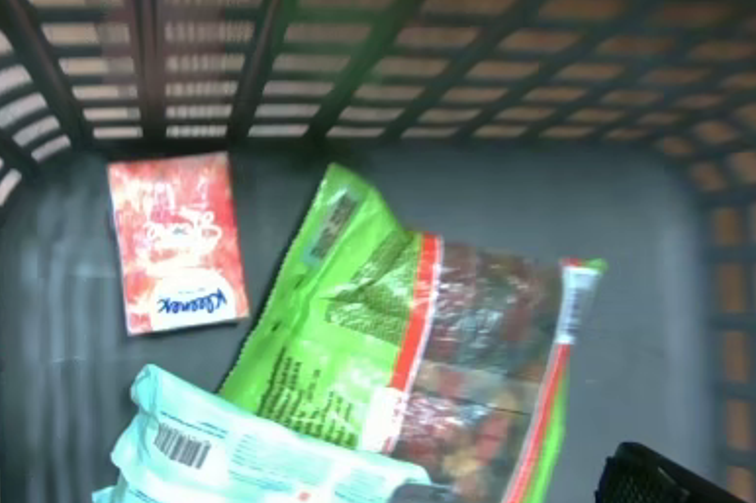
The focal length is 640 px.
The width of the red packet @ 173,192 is 5 centimetres.
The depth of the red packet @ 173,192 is 27 centimetres.
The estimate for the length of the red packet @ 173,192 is 7 centimetres.
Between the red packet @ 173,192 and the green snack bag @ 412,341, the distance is 13 centimetres.
